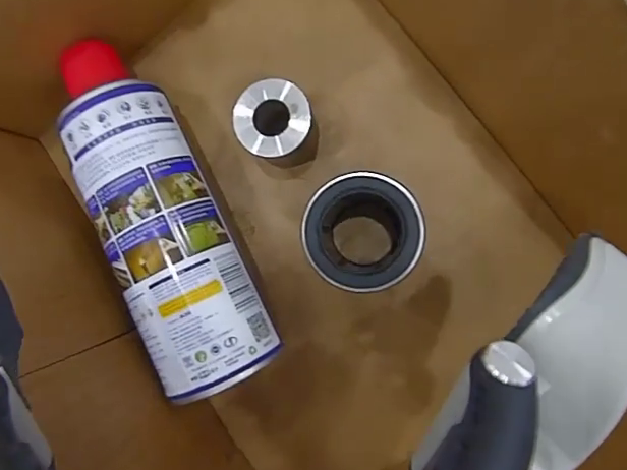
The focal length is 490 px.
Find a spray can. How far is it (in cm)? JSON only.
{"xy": [166, 231], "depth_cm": 23.0}
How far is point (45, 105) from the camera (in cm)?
29.0
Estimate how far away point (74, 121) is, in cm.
24.1
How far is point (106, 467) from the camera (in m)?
0.19
